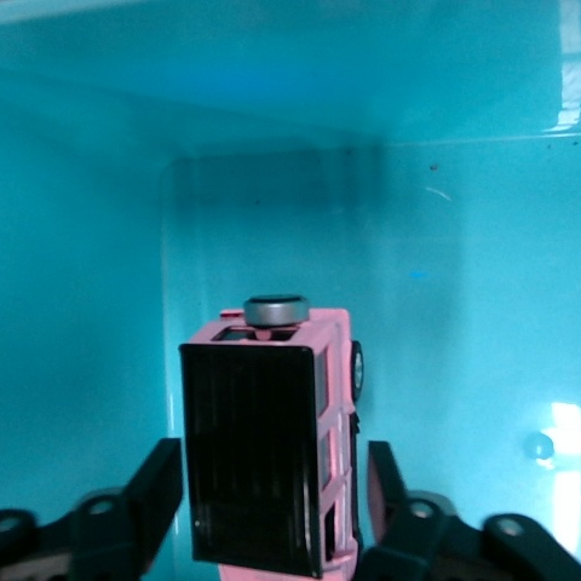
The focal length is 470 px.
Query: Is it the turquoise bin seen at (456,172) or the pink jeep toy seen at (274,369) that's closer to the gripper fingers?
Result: That would be the pink jeep toy.
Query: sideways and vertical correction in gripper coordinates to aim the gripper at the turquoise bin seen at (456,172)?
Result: Shift 65 mm right and 102 mm up.
